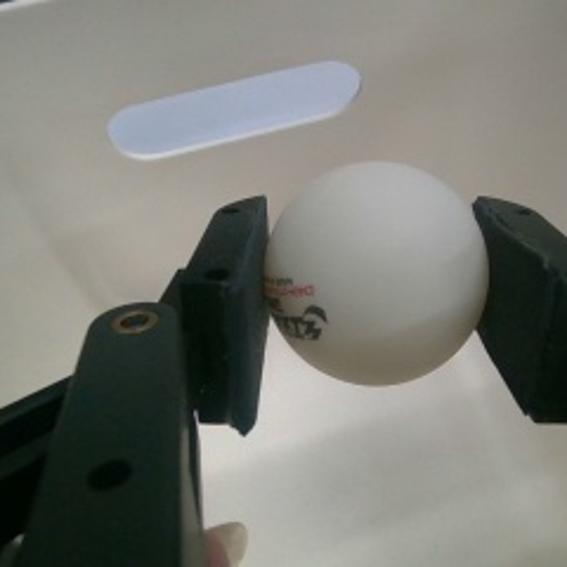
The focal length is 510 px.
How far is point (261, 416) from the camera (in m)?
0.222
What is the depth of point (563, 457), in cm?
21.5
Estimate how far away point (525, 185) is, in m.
0.169
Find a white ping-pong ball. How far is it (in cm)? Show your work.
Pixel: (376, 253)
Opposite edges: (376, 164), (376, 383)
Size in pixels = 383 - 164 = 219 px
Actual size: about 4.5 cm
Depth = focal length * actual size / size in pixels = 510 * 4.5 / 219 = 10.5 cm
